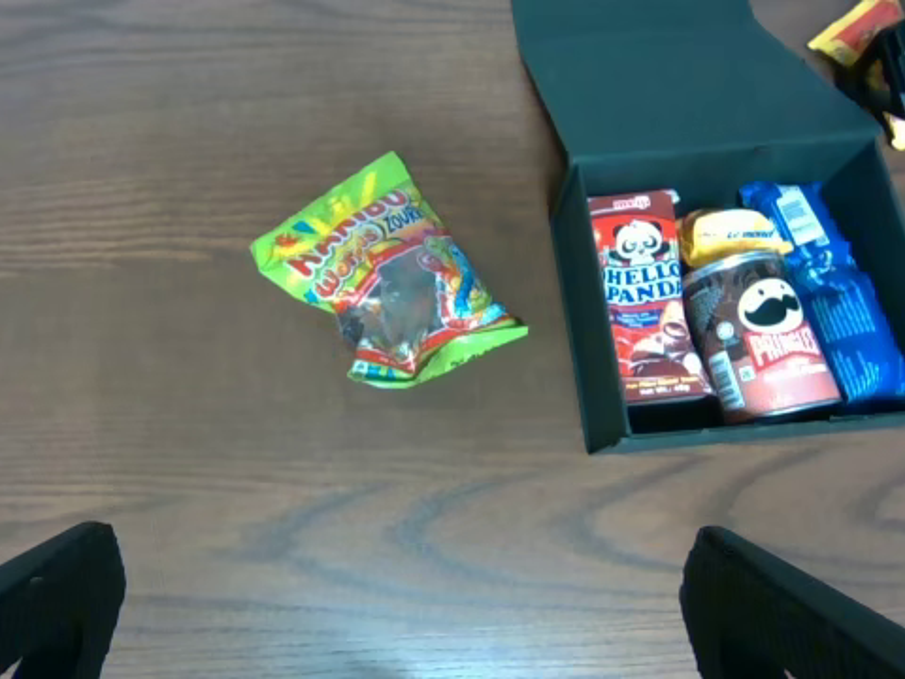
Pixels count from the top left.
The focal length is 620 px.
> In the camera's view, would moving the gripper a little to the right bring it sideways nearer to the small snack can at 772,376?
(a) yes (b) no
a
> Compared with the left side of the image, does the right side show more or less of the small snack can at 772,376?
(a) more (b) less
a
